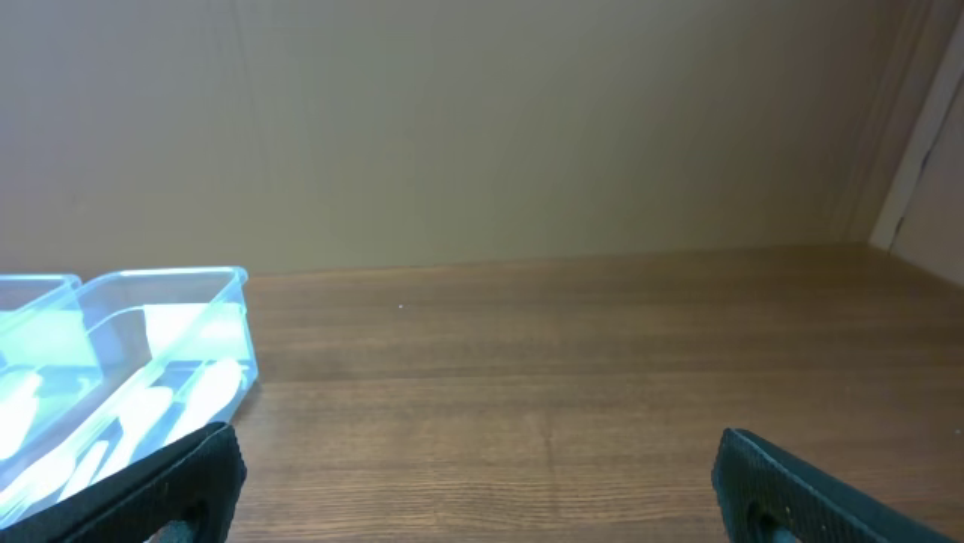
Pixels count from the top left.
If the end effector travels 50 cm straight along where it's pointed, does it stop short of the white spoon at pixel (213,392)? Yes or no?
No
how far sideways is the white spoon at pixel (213,392) from the tool tip
21.6 cm left or so.
